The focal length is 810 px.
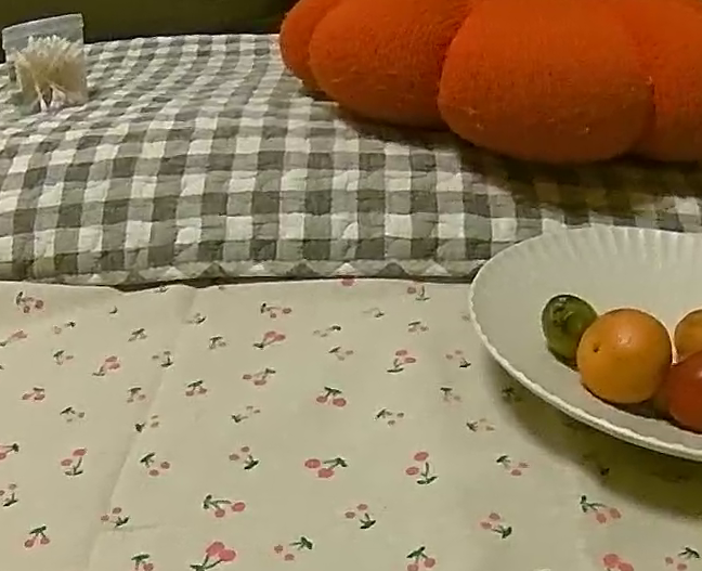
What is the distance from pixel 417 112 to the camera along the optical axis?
1.637 feet

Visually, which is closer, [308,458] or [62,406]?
[308,458]

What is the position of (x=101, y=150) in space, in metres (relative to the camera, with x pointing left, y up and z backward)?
(0.161, 0.093, -0.506)

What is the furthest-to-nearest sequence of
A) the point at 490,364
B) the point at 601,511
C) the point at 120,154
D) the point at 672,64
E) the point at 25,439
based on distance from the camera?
the point at 120,154, the point at 672,64, the point at 490,364, the point at 25,439, the point at 601,511

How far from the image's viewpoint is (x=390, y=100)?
496 mm

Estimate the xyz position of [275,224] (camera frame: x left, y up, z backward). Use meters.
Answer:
(0.044, 0.036, -0.473)

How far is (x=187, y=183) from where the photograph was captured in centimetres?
48.7

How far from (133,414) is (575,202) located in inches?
11.45

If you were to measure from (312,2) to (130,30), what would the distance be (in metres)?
0.44

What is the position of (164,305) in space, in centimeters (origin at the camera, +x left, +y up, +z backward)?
(10.7, -0.9, -45.7)

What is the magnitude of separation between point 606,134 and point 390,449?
242mm

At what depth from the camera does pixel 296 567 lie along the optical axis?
282 millimetres

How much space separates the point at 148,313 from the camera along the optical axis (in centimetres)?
45.0

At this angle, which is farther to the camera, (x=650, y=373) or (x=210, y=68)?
(x=210, y=68)

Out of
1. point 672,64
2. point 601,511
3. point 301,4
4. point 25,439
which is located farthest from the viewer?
point 301,4

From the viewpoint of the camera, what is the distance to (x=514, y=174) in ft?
1.64

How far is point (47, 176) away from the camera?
493 millimetres

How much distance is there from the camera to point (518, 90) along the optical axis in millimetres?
450

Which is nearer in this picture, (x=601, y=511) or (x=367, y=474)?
(x=601, y=511)

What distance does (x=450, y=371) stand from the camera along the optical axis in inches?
15.32

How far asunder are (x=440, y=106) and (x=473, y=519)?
267 millimetres

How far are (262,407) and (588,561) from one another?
16.4cm

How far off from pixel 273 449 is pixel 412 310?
0.13 meters
